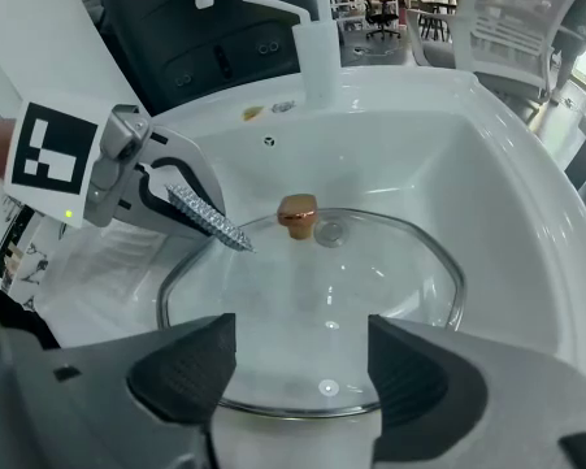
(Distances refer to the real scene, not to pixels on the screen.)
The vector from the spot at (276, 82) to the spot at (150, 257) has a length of 34.0 centimetres.
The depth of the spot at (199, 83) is 39.3 centimetres.
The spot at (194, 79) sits 38.2 centimetres from the camera.
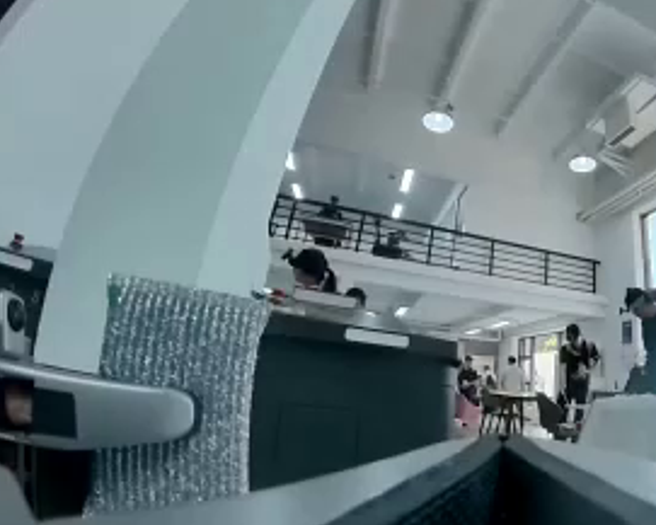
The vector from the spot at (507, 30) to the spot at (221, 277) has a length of 550.6 centimetres.
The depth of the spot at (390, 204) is 663.3 centimetres.
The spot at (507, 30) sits 419.5 centimetres from the camera.
